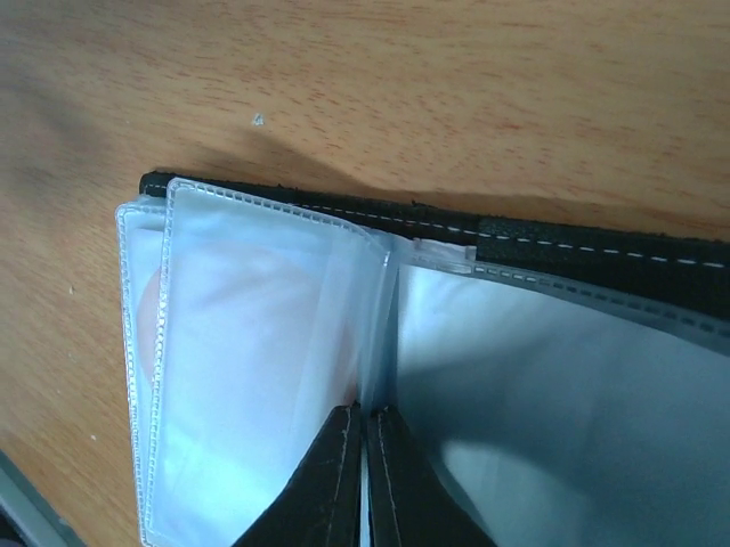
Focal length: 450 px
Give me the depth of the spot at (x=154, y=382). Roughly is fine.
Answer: 13 cm
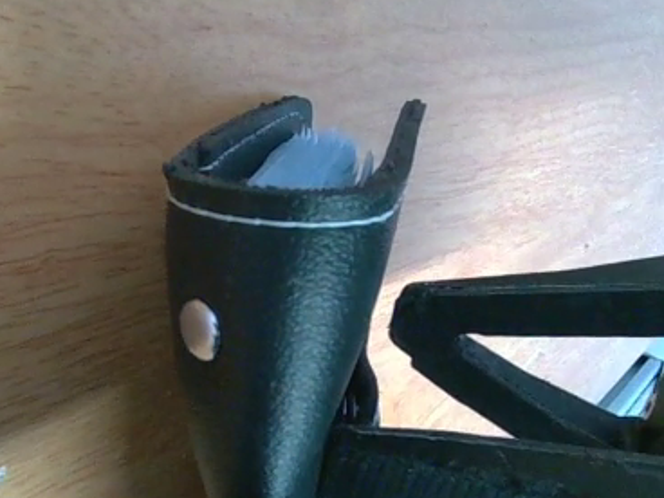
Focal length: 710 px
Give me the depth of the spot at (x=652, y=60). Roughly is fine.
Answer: 37 cm
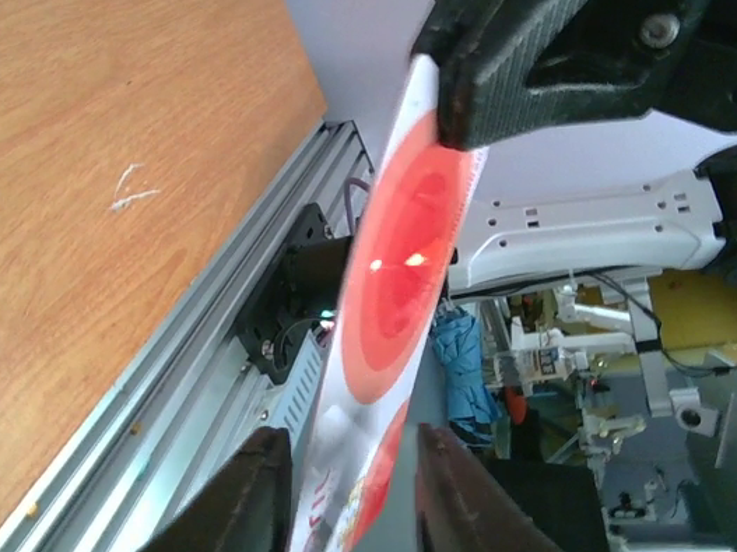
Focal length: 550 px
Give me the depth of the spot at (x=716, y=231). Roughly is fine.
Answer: 38 cm
